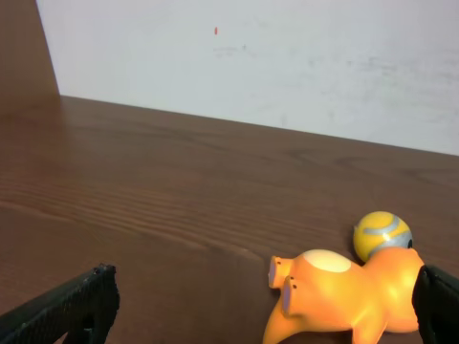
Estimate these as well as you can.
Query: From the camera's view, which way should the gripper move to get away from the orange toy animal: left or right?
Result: left
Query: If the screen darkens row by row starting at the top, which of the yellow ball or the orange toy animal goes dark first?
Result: the yellow ball
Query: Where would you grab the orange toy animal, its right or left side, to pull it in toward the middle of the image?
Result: left
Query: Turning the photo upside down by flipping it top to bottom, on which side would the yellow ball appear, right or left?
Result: right
